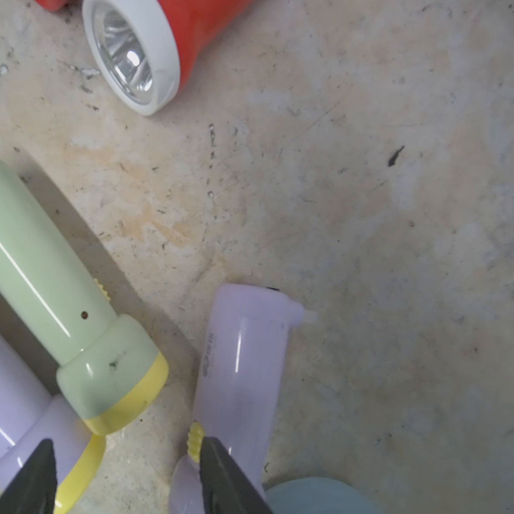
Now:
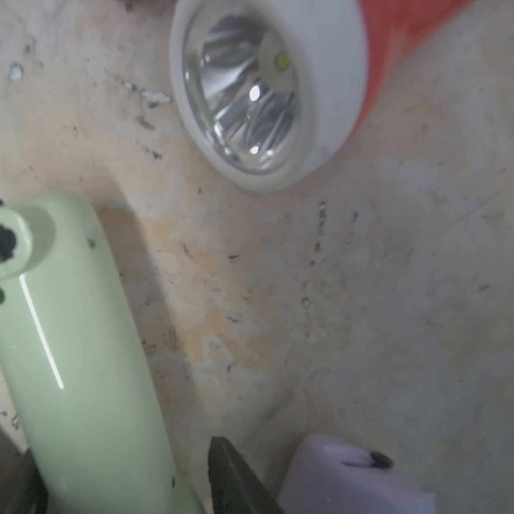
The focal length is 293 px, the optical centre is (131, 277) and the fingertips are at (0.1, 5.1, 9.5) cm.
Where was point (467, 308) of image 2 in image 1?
[332, 187]
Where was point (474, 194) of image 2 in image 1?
[321, 105]
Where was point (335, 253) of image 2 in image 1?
[225, 158]
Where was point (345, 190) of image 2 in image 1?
[226, 114]
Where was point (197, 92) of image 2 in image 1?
[109, 60]
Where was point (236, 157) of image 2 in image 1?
[133, 93]
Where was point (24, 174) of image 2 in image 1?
[14, 130]
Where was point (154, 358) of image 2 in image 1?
[110, 243]
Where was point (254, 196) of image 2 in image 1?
[162, 125]
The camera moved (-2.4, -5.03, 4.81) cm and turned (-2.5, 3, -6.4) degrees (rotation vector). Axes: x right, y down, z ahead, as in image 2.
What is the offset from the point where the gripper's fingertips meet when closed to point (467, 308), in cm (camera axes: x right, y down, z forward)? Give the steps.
In image 1: (332, 187)
Lens distortion: small
Corrected for the turn = (332, 187) rotated by (2.5, -3, 6.4) degrees = (322, 198)
Disparity in x = 322 − 467 = -145 px
Pixels from centre = 322 − 131 = 191 px
Depth = (focal length × move right − pixels from centre × move ahead) / disparity = (293 × (-2.4) − 191 × 4.81) / (-145) = (-703.2 − 918.71) / (-145) = -1621.91 / (-145) = 11.2 cm
Right of the camera = (x − centre x) × depth / focal length = (467 − 131) × 11.2 / 293 = 12.8 cm
Down from the camera = (y − centre y) × depth / focal length = (308 − 277) × 11.2 / 293 = 1.2 cm
Offset = (right, down, depth) − fingertips = (12.8, 1.2, 11.2) − (0.1, 5.1, 9.5) = (12.7, -3.9, 1.7) cm
If I closed now, would that point be between the fingertips? no
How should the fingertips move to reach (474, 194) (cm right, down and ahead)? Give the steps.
In image 1: (321, 105)
Lens distortion: small
Corrected for the turn = (321, 105) rotated by (2.5, -3, 6.4) degrees = (323, 115)
Disparity in x = 323 − 474 = -151 px
Pixels from centre = 323 − 131 = 192 px
Depth = (focal length × move right − pixels from centre × move ahead) / disparity = (293 × (-2.4) − 192 × 4.81) / (-151) = (-703.2 − 923.52) / (-151) = -1626.72 / (-151) = 10.8 cm
Right of the camera ≈ 12.7 cm
Down from the camera ≈ -2.9 cm
Offset = (right, down, depth) − fingertips = (12.7, -2.9, 10.8) − (0.1, 5.1, 9.5) = (12.6, -8.0, 1.3) cm
If I closed now, would that point be between the fingertips? no
